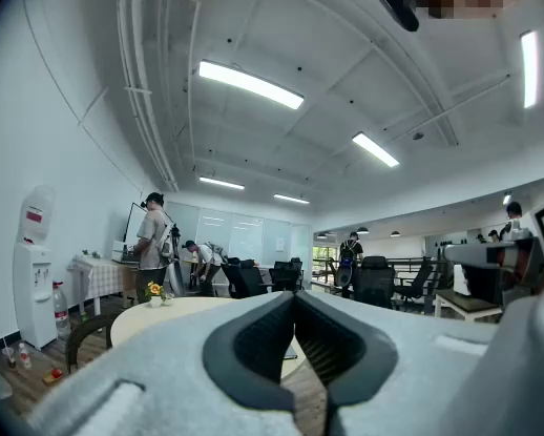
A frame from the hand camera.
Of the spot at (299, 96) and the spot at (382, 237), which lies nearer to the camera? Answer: the spot at (299, 96)
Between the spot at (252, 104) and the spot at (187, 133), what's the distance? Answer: roughly 6 feet
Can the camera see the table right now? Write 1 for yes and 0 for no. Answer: 1
